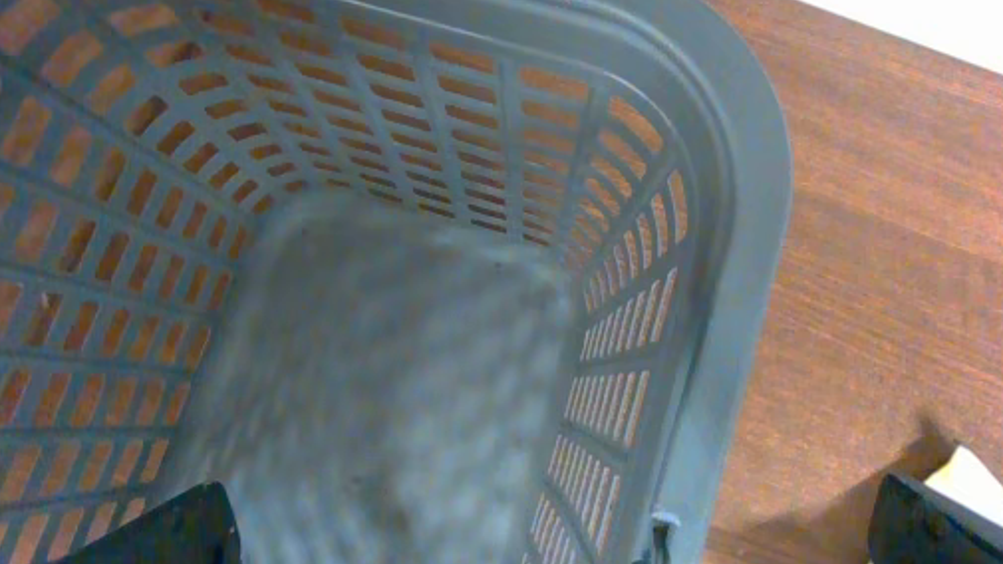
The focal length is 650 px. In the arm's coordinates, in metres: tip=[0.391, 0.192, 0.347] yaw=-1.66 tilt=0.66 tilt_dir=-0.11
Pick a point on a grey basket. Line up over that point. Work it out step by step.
Grey basket: at (523, 140)
Where the gripper would land: (549, 444)
Error right in the picture ~ -0.013 m
Error up in the picture ~ 0.134 m
Picture right, in the arm's axes = (cos(yaw), sin(yaw)) = (cos(-1.66), sin(-1.66)) = (-0.089, -0.996)
Picture up, in the arm's axes = (-sin(yaw), cos(yaw)) = (0.996, -0.089)
Move = error right * picture right + error up * picture up = -0.013 * (-0.089, -0.996) + 0.134 * (0.996, -0.089) = (0.135, 0.001) m
Goal = tip + move = (0.391, 0.192) + (0.135, 0.001) = (0.526, 0.193) m
Distance to move = sqrt(0.135**2 + 0.001**2) = 0.135 m
Already lined up (within 0.02 m)? 0.135 >= 0.02, so no
